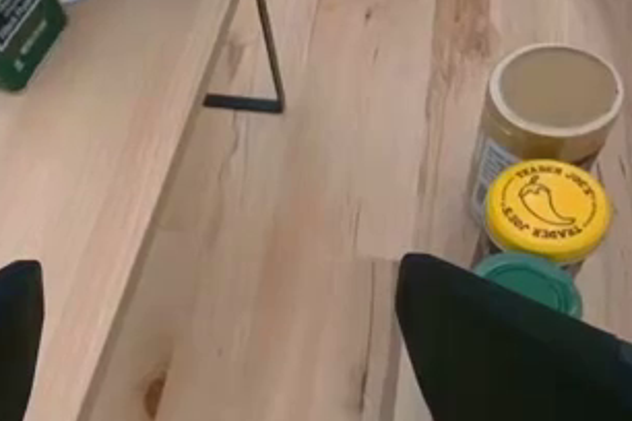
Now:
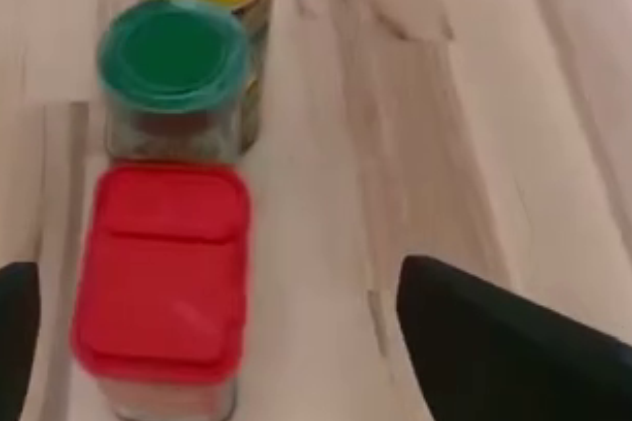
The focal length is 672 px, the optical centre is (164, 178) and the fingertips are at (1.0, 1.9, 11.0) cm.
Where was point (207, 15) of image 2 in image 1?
[548, 271]
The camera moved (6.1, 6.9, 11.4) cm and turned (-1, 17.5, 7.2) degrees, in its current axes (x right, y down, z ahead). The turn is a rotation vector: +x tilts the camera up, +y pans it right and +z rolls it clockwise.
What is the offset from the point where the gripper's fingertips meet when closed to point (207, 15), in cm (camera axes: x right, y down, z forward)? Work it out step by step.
Same point in image 1: (548, 271)
Lens distortion: small
Without the rotation = (548, 271) rotated by (1, -17.5, -7.2) degrees = (316, 218)
Parallax in y = 218 − 15 = 203 px
Pixels from centre = 218 − 178 = 40 px
Depth = (focal length × move down − pixels from centre × move ahead) ÷ parallax = (672 × 6.9 − 40 × 11.4) ÷ 203 = (4636.8 − 456) ÷ 203 = 4180.8 ÷ 203 = 20.6 cm
Right of the camera = (x − centre x) × depth ÷ focal length = (207 − 164) × 20.6 ÷ 672 = 1.3 cm
Down from the camera = (y − centre y) × depth ÷ focal length = (15 − 178) × 20.6 ÷ 672 = -5.0 cm
From the fingertips = (right, down, depth) − fingertips = (1.3, -5.0, 20.6) − (1.0, 1.9, 11.0) = (0.3, -6.9, 9.6) cm
Between the fingers? no
